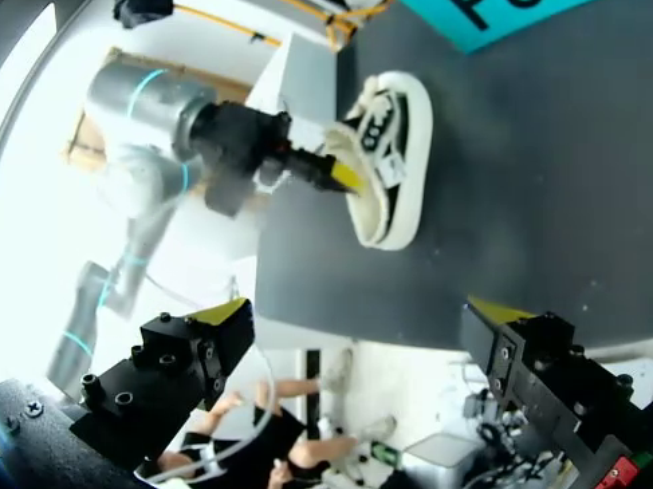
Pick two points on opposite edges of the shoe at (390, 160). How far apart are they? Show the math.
True size ≈ 13.5 cm
Edges: (324, 151), (427, 165)
Size in pixels = √((427 − 324)² + (165 − 151)²) = 104 px
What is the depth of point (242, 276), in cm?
138.2
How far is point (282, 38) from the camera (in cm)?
201.7
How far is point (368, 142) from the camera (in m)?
0.322
